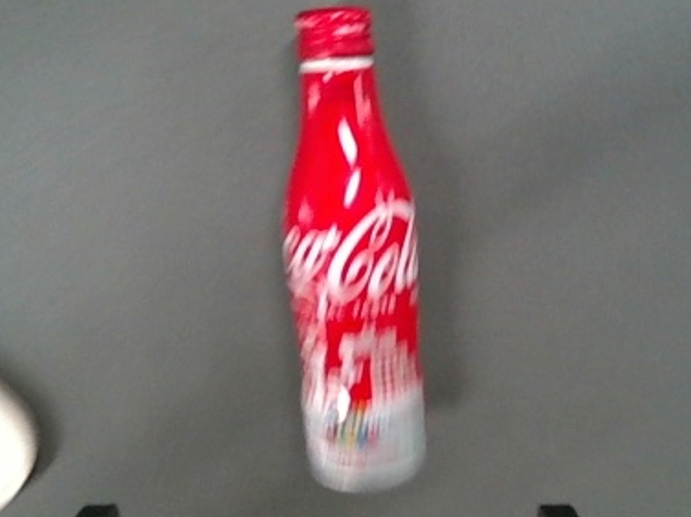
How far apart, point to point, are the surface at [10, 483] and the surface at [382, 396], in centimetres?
17.9 centimetres
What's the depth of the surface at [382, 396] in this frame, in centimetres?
27.7 centimetres
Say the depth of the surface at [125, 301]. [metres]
0.307 metres
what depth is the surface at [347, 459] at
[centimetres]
28.4 centimetres
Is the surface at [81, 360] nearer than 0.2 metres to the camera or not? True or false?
false
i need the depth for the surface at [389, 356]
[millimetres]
274 millimetres
